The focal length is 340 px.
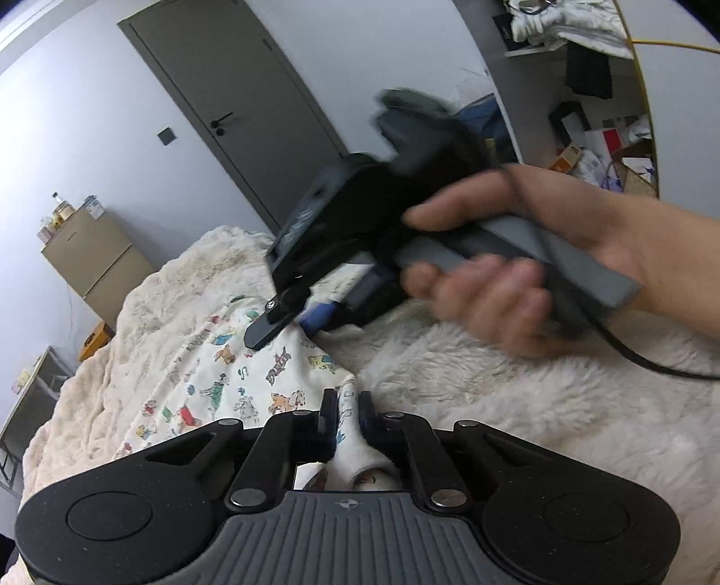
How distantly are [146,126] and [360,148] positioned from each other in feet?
4.824

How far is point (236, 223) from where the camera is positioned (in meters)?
2.057

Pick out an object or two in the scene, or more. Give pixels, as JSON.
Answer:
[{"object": "printed garment", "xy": [234, 373]}, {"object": "fleece bed", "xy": [517, 396]}]

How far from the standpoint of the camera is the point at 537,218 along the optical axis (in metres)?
0.157

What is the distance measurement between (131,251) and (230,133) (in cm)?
99.9

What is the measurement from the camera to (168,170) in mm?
1712

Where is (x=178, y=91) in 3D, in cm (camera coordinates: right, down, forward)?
(-105.7, -143.2, 155.1)

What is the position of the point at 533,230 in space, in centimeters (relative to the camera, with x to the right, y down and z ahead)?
(9.8, -4.9, 15.7)

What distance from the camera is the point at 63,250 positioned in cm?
118.9

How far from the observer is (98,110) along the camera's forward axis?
1318 mm

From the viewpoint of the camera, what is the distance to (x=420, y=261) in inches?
7.75

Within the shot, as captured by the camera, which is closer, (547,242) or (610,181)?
(547,242)

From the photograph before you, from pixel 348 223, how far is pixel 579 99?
142.6 cm

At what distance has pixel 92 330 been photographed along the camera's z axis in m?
1.683

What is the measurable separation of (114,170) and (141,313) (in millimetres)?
1537

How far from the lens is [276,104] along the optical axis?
1.914 meters

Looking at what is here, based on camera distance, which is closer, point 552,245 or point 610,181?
point 552,245

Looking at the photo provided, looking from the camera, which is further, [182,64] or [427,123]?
[182,64]
